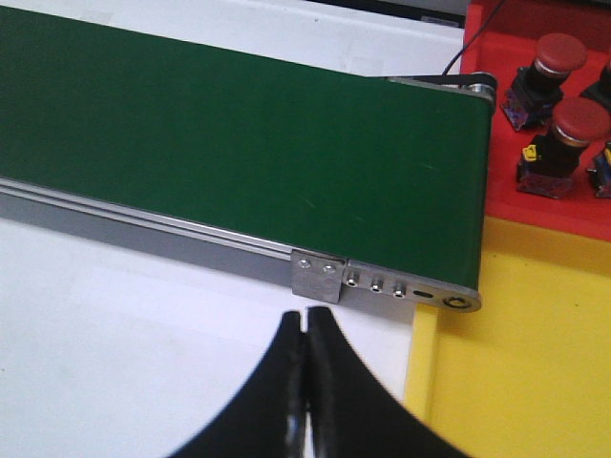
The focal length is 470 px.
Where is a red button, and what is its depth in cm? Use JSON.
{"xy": [560, 52], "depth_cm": 35.7}
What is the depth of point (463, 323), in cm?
33.0
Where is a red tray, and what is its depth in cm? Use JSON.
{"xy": [503, 48], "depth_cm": 47.0}
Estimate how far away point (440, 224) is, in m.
0.291
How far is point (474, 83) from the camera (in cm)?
35.1
